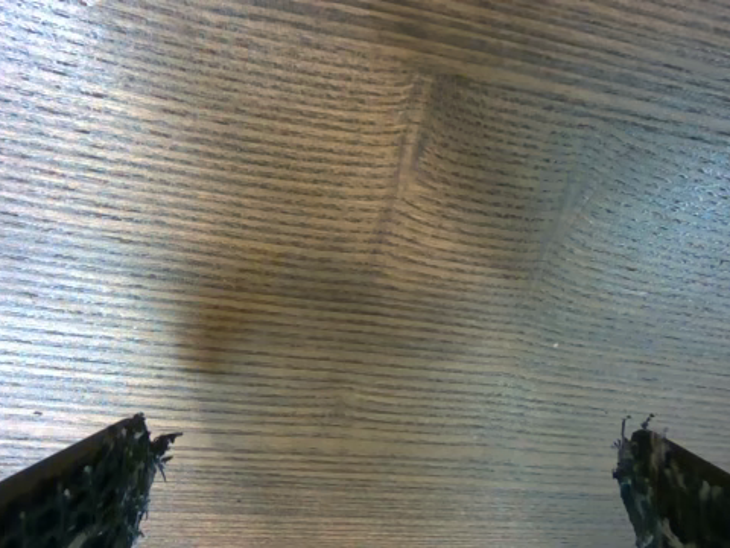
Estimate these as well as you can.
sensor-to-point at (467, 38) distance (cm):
8.7
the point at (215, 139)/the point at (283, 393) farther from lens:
point at (283, 393)
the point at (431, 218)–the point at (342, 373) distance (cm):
4.2
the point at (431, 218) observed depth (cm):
10.1
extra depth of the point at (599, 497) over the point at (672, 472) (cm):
7.0
